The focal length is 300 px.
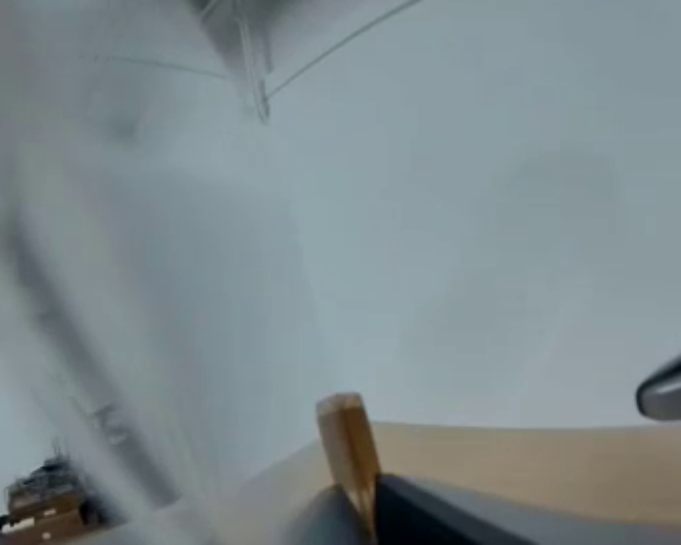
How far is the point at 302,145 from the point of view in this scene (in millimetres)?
1131

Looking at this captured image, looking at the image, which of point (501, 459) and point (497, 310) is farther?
point (497, 310)

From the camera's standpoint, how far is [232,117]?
1.425 metres

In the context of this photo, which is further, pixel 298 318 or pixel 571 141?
pixel 298 318

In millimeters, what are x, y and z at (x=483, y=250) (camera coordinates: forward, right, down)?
(736, 360, -64)

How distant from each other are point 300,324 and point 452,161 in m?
0.737

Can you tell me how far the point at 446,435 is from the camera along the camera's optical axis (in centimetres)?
68.6

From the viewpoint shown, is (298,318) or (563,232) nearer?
(563,232)

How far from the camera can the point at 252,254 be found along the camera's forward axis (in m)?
1.287

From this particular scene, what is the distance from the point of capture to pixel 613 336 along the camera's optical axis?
0.529 m

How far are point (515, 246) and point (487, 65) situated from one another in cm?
51.7

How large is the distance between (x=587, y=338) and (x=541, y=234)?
0.267 m

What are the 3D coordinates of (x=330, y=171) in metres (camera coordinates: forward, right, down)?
(1.045, -0.034, -0.347)

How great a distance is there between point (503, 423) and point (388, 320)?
429 mm

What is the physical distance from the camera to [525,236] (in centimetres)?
67.4

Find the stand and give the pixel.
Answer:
[346, 437]

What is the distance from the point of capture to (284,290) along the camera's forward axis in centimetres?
115.9

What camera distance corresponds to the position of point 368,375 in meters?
0.913
